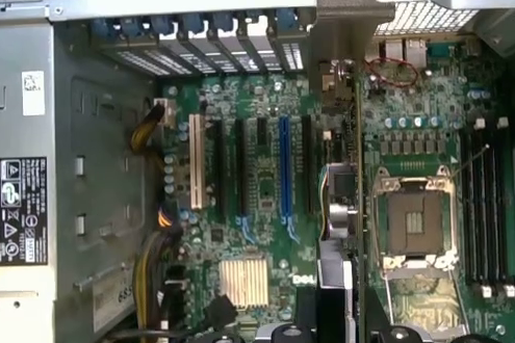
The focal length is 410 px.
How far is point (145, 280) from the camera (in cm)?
30.2
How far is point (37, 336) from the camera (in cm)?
24.0
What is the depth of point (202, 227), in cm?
38.5
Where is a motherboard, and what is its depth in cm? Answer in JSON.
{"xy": [250, 142], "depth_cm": 38.5}
